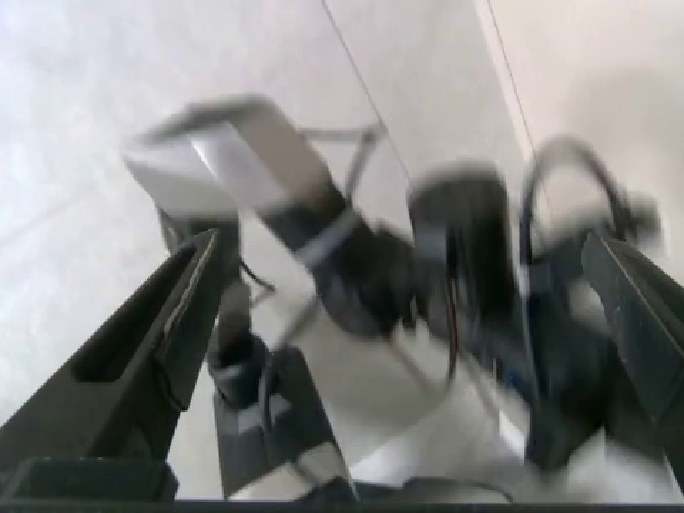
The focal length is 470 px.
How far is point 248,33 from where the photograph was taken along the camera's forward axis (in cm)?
64.9

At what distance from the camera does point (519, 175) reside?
33.02 inches

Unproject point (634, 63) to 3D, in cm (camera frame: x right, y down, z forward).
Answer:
(31.9, -21.0, 48.4)

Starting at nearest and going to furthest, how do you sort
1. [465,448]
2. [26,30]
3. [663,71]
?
1. [663,71]
2. [26,30]
3. [465,448]

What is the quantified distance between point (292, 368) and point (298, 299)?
0.29 meters

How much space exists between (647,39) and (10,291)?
88.8 centimetres

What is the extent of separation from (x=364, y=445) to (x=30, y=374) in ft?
2.16

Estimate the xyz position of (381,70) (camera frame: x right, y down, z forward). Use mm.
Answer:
(61, -283, 708)

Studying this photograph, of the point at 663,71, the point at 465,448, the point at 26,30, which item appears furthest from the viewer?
the point at 465,448

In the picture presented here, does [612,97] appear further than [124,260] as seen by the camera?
No

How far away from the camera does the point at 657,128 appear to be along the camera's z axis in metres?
0.51

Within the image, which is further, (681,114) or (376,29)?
(376,29)

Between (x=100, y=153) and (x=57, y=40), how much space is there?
0.14 m

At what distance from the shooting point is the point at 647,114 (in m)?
0.51

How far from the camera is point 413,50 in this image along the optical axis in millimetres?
704

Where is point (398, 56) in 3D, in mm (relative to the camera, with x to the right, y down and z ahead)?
(86, -303, 703)

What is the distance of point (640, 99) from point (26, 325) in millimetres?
909

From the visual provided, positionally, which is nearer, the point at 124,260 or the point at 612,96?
the point at 612,96

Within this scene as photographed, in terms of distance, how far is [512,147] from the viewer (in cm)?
81.3

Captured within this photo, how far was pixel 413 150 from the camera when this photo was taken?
0.78 meters

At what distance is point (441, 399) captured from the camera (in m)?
1.06

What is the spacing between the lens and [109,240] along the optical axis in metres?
0.72

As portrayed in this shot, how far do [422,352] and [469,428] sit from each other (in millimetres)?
196
